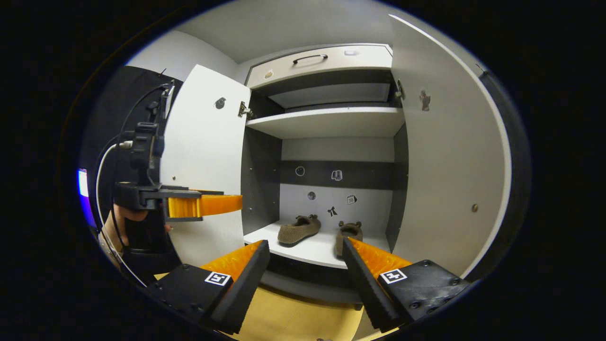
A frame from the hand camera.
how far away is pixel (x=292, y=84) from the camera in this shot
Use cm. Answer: 44.2 cm
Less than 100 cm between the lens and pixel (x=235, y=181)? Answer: yes
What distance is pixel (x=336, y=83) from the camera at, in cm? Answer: 42.2 cm
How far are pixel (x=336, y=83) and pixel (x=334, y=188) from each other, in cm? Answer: 45.8 cm
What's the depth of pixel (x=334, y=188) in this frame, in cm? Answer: 60.5 cm
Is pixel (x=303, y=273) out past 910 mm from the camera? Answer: no
